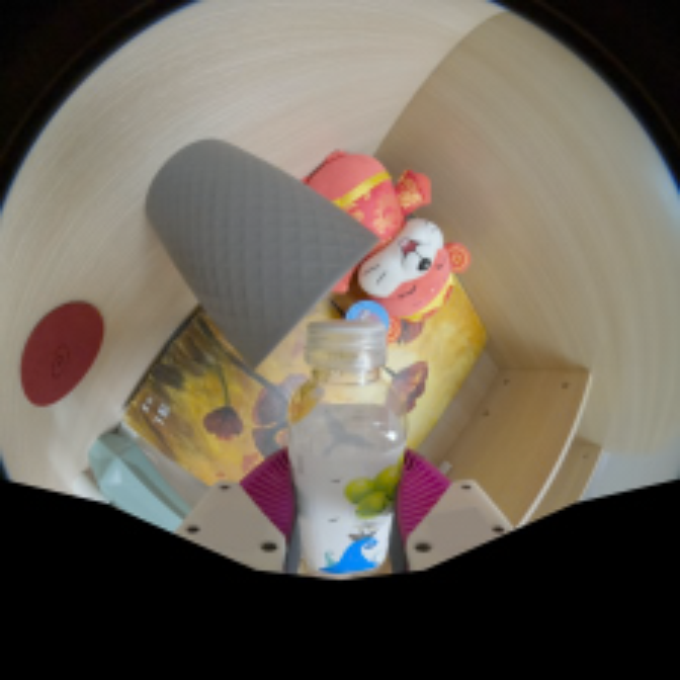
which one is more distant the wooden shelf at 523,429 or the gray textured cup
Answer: The wooden shelf
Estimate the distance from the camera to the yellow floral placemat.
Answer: 28.4 cm
